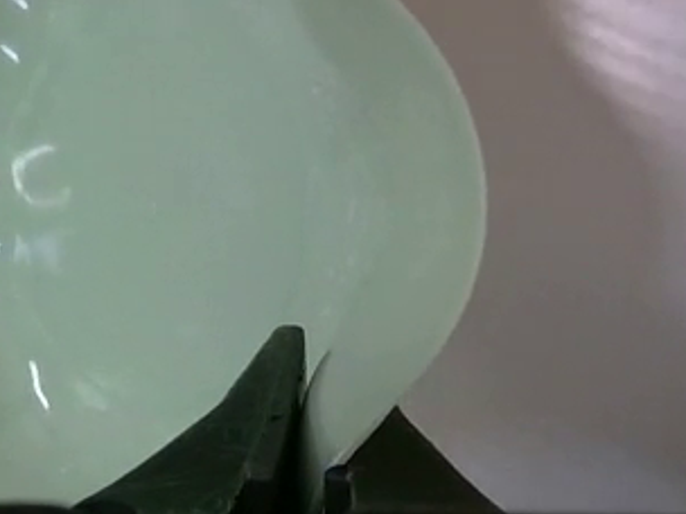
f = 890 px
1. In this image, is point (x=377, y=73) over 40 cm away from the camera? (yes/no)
no
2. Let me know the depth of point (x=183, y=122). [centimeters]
20.4 cm
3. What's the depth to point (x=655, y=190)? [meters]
0.167 m
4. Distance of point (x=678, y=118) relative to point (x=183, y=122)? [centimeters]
10.7 cm
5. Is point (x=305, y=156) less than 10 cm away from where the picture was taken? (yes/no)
no
